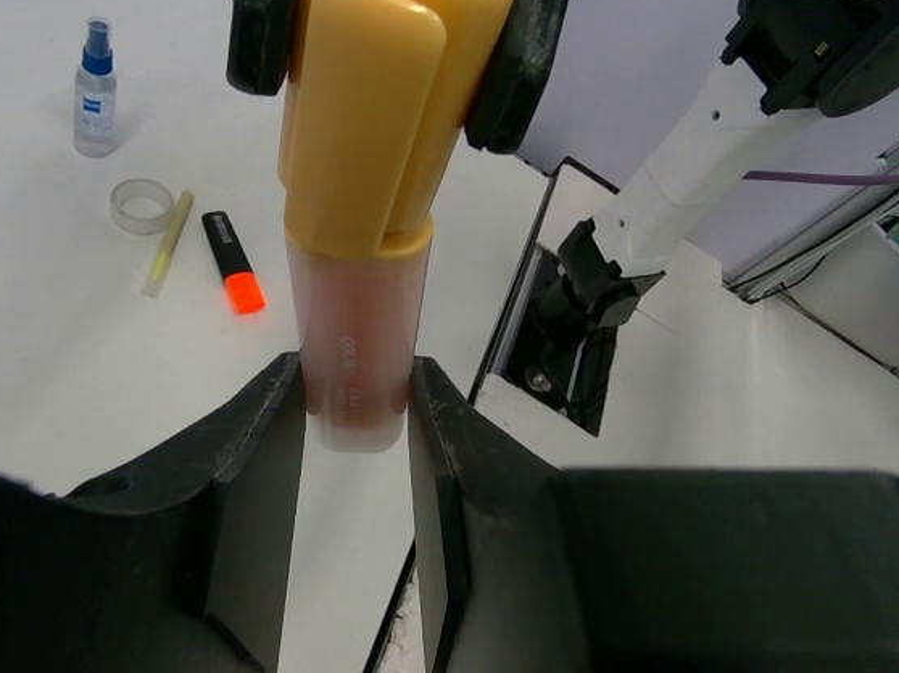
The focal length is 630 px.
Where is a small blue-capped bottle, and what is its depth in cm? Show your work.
Position in the image: (95, 89)
Edge pixels: (74, 87), (116, 87)
Span in pixels = 116 - 74 = 42 px
Physical span ≈ 3.2 cm
Distance = focal length * physical span / span in pixels = 630 * 3.2 / 42 = 48.0 cm
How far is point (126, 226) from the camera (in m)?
0.538
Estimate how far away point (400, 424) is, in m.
0.148
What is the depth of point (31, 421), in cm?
42.8
